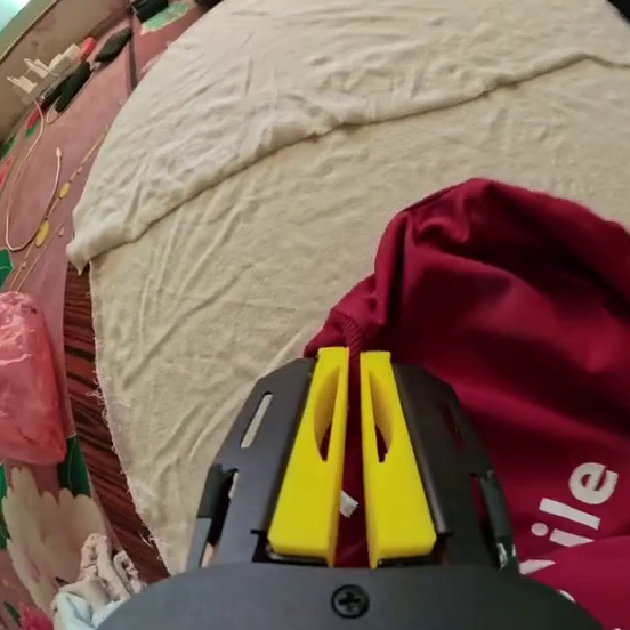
Q: Straight-line distance, the surface at 341,78 to the surface at 400,191? Roughly is fine.
A: 146mm.
Q: Quick one: the surface at 158,312 nearer the lens than the surface at 435,622?
A: No.
Q: Quick one: depth of the surface at 71,374? Roughly is fine.
A: 282mm.
Q: Is the surface at 89,202 nearer to the camera than the surface at 341,78, or the other way round?
A: The surface at 341,78.
Q: How far off is the surface at 71,374 from the surface at 435,622? Roughly is fine.
A: 372mm.
Q: What's the depth of the surface at 400,191 in this frame? Roughly is fine.
A: 223mm.
Q: The surface at 243,120 and the surface at 89,202: distance? Roughly is fine.
A: 209mm.
